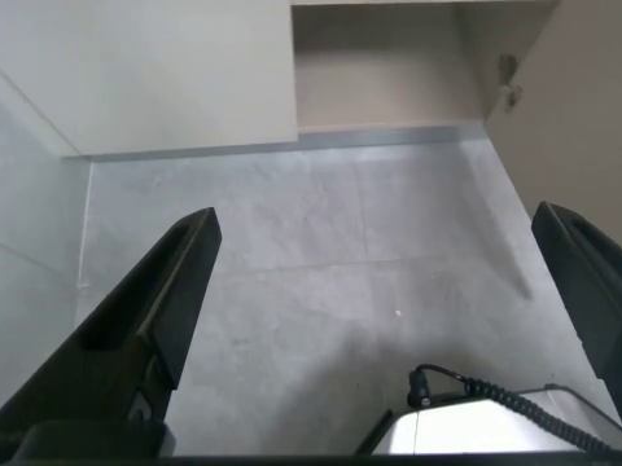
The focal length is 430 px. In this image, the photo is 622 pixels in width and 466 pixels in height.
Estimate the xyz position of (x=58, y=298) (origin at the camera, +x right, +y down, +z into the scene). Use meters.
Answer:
(-0.426, 0.111, 0.754)

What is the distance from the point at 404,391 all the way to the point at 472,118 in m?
0.531

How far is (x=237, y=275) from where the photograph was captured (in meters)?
0.818

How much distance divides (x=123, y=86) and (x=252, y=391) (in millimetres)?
527

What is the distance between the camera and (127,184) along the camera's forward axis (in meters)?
0.880

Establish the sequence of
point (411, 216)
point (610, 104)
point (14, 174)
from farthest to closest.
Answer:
point (411, 216) → point (14, 174) → point (610, 104)

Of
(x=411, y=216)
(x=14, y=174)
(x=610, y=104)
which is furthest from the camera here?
(x=411, y=216)

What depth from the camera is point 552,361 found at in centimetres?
75.9

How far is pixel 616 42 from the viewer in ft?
1.598

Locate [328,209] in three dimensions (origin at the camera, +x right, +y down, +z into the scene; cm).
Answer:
(3.7, -4.9, 87.4)

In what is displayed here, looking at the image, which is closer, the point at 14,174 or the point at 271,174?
the point at 14,174

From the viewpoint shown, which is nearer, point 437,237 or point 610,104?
point 610,104

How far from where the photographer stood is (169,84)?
0.655m

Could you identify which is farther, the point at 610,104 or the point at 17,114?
the point at 17,114

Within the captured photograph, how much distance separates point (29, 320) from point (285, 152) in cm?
54.2

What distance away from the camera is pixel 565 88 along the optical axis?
58.2cm

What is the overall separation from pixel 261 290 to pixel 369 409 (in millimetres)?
290

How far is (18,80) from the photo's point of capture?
62.8 cm

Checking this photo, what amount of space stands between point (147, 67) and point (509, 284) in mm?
736

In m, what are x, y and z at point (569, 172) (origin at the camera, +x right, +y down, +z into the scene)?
(0.394, -0.092, 0.614)

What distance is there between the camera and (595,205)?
57.8 centimetres

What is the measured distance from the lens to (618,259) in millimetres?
92

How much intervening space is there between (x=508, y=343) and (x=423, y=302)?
17.8cm
